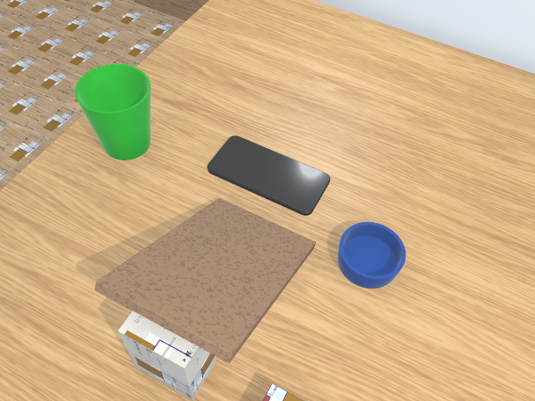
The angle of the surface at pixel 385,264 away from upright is 90°.
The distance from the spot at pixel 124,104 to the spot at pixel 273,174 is 222 mm.
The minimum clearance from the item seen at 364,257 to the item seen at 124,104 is 282 mm.
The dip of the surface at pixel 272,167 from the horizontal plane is 0°.
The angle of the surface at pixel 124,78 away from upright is 8°.
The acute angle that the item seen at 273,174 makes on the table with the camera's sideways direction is 28°.
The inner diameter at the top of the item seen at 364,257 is 67 mm.
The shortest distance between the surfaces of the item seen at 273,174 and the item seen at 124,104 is 87 mm.
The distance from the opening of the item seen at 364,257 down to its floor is 22 mm.
